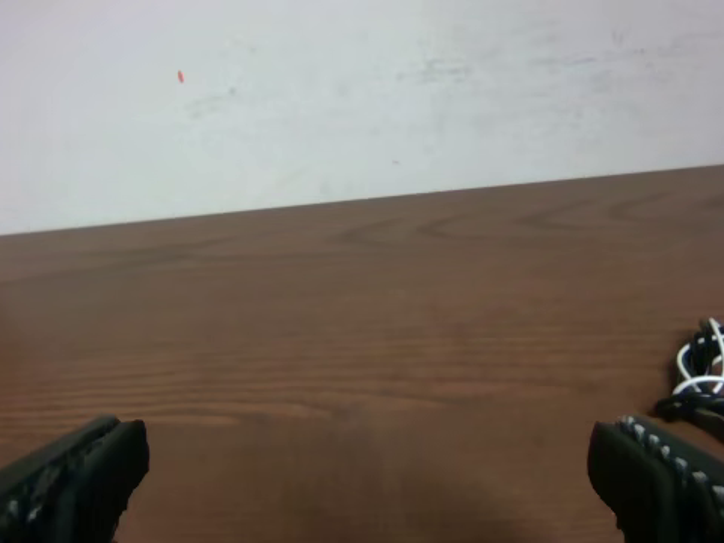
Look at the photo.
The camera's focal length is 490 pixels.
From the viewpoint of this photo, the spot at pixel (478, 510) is 25.5 centimetres away.
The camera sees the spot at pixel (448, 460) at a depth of 28.3 centimetres.
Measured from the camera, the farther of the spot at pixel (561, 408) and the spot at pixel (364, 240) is the spot at pixel (364, 240).
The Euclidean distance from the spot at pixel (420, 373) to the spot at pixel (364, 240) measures 20.7 centimetres.
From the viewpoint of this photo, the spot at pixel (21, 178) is 59.8 centimetres away.
